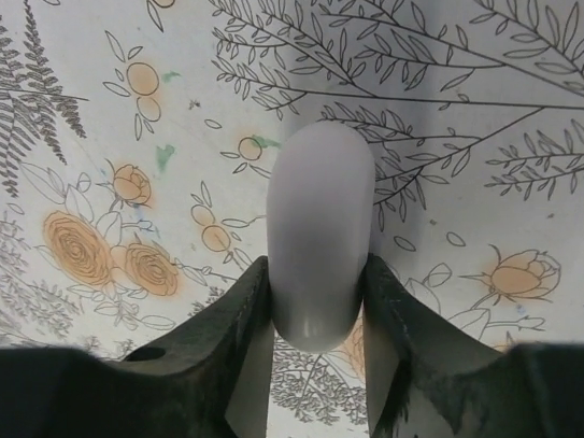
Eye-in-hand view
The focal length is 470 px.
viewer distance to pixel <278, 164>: 115 mm.
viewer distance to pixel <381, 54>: 118 mm.
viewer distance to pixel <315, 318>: 123 mm.
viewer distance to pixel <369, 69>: 122 mm.
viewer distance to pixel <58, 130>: 184 mm.
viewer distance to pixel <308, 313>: 122 mm.
